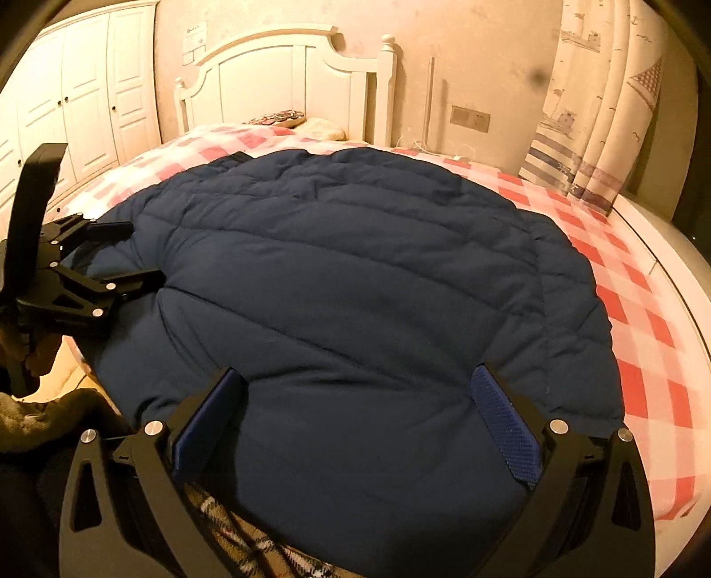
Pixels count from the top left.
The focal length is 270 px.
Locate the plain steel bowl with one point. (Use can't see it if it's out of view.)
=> can't see it
Point to a white headboard. (Use can't see it if it's out of view.)
=> (285, 80)
Where along the depth axis is the spot at pixel (521, 313), counting from the camera? Use m.
=> 0.121
